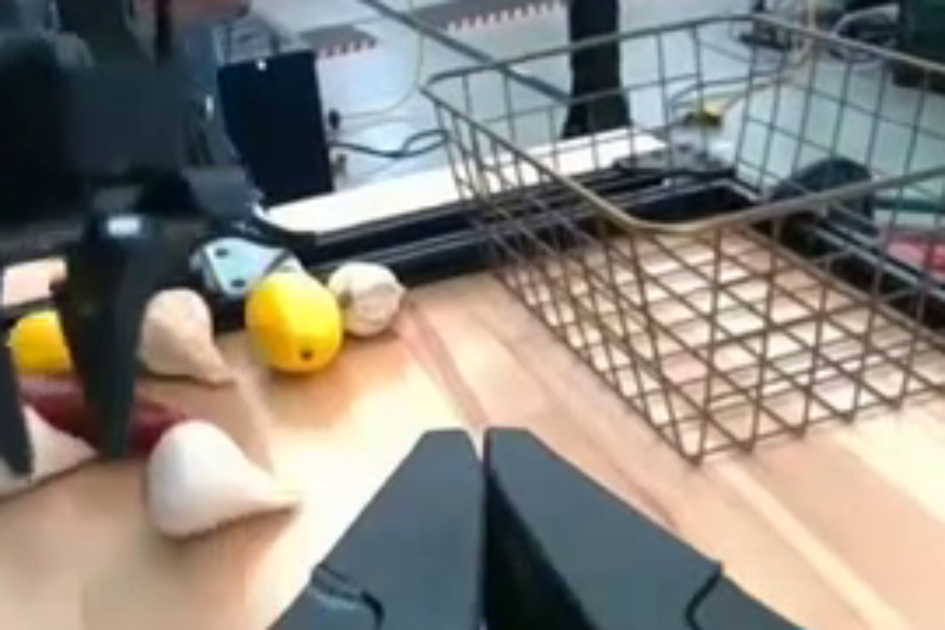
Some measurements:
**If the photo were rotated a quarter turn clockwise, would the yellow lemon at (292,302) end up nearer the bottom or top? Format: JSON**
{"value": "top"}

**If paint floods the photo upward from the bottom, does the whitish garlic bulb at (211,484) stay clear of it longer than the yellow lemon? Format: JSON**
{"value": "no"}

